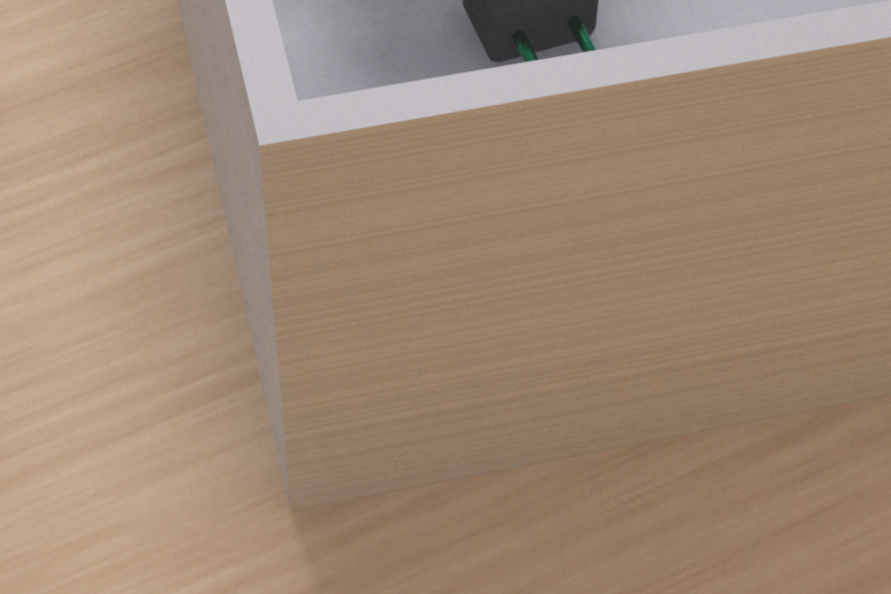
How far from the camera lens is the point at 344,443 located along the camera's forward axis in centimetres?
63.8

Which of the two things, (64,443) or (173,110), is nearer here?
(64,443)

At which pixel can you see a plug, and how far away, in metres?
(531, 25), 0.743 metres

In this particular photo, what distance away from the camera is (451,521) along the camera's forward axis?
0.662 metres

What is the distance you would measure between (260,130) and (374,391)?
116 millimetres

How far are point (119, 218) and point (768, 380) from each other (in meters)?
0.208

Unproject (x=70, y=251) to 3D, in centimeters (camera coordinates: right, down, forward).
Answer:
(-11.6, -1.4, 71.3)

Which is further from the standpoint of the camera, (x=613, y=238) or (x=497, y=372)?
(x=497, y=372)

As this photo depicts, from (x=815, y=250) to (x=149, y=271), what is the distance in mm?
212

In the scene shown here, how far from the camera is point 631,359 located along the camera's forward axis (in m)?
0.637

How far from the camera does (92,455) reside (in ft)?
2.205

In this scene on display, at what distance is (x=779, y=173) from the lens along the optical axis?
1.899 feet

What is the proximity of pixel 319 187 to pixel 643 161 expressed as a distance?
81mm

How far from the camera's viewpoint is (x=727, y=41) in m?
0.542

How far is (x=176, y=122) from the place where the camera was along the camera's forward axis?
0.742m

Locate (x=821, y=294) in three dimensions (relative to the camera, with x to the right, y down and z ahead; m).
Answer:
(0.103, -0.001, 0.632)

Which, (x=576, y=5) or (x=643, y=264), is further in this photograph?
(x=576, y=5)

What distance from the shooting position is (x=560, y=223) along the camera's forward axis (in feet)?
1.886
